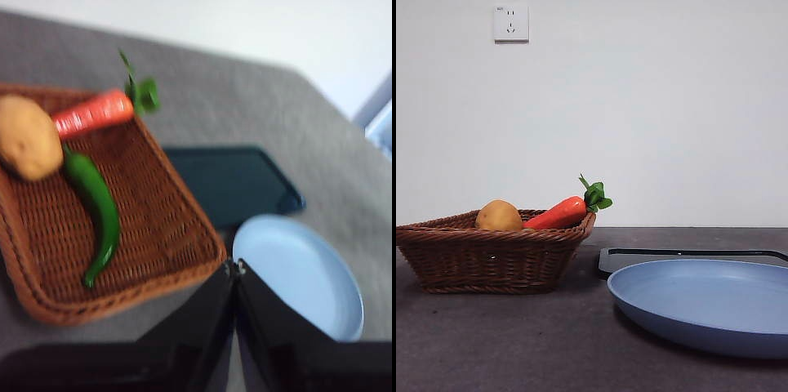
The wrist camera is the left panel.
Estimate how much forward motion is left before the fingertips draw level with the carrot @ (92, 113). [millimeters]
335 mm
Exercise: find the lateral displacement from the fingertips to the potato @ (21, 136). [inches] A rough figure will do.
8 in left
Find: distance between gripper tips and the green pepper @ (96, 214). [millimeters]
292 mm
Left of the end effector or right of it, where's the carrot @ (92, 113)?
left
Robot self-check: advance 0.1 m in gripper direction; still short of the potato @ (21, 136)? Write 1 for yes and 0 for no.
1
